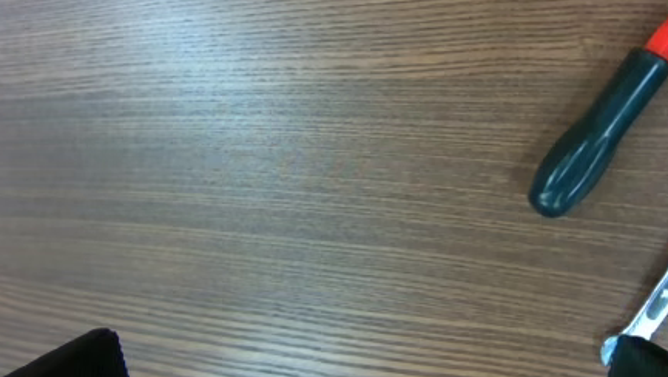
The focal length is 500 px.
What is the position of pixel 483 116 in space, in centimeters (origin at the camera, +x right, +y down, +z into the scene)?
(6.9, -3.3, 22.6)

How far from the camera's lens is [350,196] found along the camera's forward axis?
25.5cm

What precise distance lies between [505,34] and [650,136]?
0.248ft

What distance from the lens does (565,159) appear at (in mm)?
198

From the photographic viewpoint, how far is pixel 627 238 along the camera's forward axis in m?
0.21

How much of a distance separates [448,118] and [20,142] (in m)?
0.28

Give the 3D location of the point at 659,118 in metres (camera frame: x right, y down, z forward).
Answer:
(0.137, -0.029, 0.200)

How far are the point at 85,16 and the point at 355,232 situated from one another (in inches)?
8.19

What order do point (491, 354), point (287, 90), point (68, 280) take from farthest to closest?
1. point (68, 280)
2. point (287, 90)
3. point (491, 354)

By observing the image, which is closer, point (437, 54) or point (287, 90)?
point (437, 54)

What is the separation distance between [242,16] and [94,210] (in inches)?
6.09

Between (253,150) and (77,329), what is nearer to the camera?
(253,150)

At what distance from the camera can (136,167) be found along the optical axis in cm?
30.3

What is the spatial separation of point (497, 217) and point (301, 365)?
0.441ft

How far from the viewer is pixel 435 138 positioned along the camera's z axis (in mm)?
236

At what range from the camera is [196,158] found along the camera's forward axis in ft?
0.94

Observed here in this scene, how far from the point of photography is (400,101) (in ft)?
0.79

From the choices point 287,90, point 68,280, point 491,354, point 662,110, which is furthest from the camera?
point 68,280

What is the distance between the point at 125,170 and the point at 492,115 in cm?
21.4

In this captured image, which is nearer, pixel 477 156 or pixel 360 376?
pixel 477 156

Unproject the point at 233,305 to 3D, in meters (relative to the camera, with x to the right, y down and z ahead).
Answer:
(-0.056, 0.066, 0.290)

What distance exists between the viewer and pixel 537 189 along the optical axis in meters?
0.20

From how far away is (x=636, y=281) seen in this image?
0.21 m
